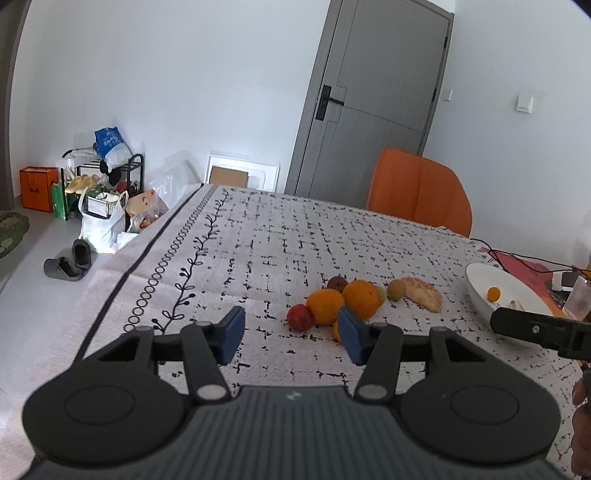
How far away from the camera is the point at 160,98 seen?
145.2cm

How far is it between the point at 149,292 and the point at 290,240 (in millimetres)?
218

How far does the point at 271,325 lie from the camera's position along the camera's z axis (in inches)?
9.72

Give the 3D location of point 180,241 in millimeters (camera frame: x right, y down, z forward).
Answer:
(-146, -7, 335)

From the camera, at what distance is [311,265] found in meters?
0.347

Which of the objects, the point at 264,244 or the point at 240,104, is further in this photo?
the point at 240,104

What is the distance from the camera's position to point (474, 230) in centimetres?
119.4

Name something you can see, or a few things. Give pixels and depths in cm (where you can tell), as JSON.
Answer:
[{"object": "shoe rack", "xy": [136, 164], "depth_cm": 155.1}, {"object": "glass", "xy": [580, 302]}, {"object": "plate", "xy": [479, 280], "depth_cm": 38.6}, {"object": "red fruit", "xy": [299, 317], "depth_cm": 24.1}]

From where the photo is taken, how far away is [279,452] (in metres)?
0.041

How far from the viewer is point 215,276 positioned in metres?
0.289

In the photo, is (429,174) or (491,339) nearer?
(491,339)

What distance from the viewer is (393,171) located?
0.825 m

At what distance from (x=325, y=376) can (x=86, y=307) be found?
224mm

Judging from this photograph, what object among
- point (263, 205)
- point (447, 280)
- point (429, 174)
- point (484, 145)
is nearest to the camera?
point (447, 280)

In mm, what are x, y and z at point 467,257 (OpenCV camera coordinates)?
(384, 23, 520)

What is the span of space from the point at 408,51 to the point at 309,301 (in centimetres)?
193.1

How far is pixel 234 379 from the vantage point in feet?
0.606

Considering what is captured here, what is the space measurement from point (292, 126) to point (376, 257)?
4.780 ft
